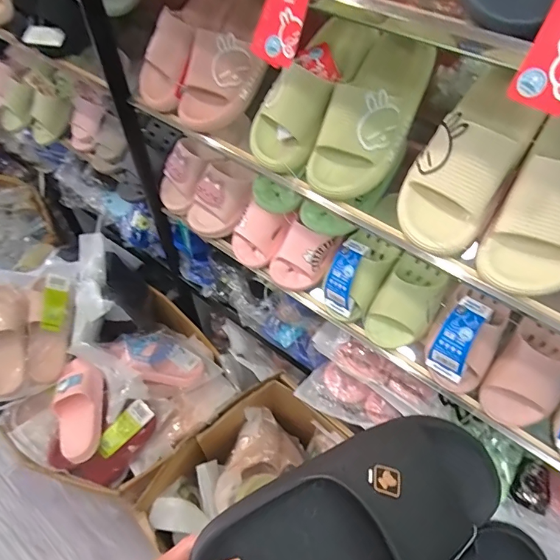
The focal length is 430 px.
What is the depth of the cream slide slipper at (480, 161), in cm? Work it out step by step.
Edge pixels: (512, 72), (410, 241)
Real size across the view ≈ 23.6 cm
Size in the image = √((512 − 410)² + (241 − 72)²) = 197 px
Depth = focal length × real size ÷ size in the image = 430 × 23.6 ÷ 197 = 51.5 cm
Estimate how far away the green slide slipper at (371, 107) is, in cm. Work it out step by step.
Edge pixels: (401, 35), (336, 200)
Real size across the view ≈ 23.7 cm
Size in the image = √((401 − 336)² + (200 − 35)²) = 177 px
Depth = focal length × real size ÷ size in the image = 430 × 23.7 ÷ 177 = 57.6 cm
